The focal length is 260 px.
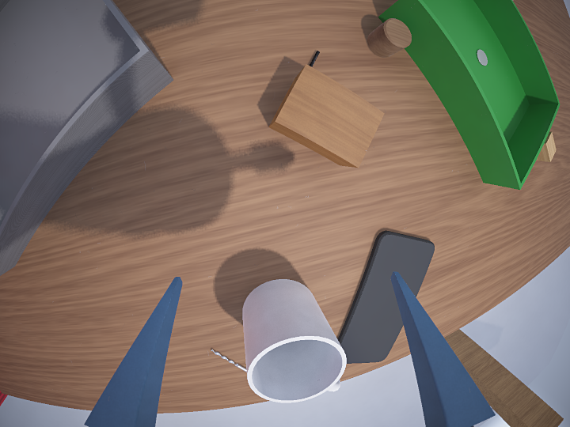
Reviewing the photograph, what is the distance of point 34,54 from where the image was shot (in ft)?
0.45

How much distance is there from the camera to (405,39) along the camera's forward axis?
0.551 feet

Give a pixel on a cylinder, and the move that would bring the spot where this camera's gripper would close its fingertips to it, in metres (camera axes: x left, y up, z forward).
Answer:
[389, 38], offset (-0.083, 0.169, 0.052)

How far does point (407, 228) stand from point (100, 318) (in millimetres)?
323

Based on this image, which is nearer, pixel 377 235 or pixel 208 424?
pixel 377 235

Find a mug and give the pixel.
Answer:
[294,361]

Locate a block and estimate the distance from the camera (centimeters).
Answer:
(327, 118), 16.9 centimeters

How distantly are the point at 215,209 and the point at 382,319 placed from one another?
7.94 inches

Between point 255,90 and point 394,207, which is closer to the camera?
point 255,90

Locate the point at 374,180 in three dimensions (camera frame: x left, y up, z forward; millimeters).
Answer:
(-79, 29, 224)

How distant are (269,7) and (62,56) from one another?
7.55 inches

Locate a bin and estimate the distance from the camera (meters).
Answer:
(500, 79), 0.224 meters

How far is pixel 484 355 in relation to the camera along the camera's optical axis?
0.83 metres

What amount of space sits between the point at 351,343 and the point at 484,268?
8.32 inches

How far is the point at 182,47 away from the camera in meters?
0.17

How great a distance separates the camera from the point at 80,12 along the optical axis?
0.14 metres

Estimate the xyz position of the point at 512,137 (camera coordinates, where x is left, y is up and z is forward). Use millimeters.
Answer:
(-294, 98, 241)

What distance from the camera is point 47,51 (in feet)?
0.46

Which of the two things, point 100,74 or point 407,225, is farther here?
point 407,225

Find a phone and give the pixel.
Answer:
(378,297)

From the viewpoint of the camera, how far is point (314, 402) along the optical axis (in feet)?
4.34

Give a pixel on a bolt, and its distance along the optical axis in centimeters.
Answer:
[314,58], 18.8 centimeters

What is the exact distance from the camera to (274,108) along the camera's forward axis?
0.20 meters
